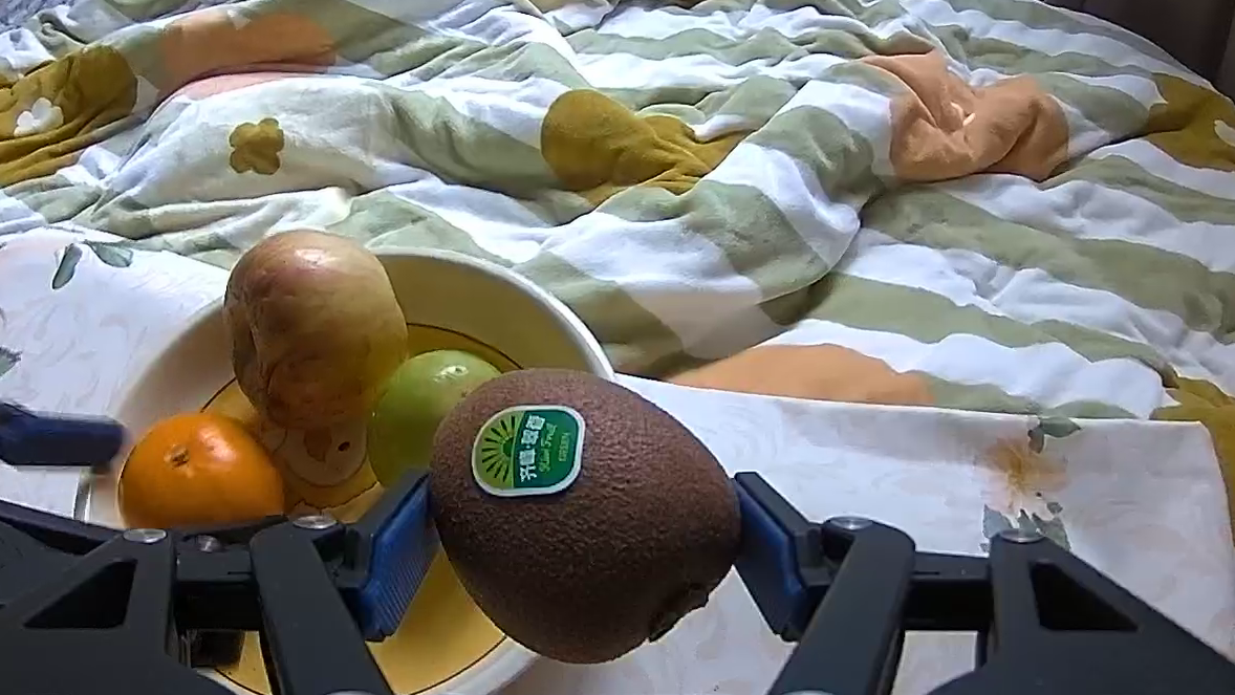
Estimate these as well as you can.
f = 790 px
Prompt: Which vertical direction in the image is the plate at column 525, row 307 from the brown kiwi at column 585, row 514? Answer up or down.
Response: up

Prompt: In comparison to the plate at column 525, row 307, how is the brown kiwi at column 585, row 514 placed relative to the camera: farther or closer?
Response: closer

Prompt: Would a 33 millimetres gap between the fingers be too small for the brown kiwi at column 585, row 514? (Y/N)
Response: Y

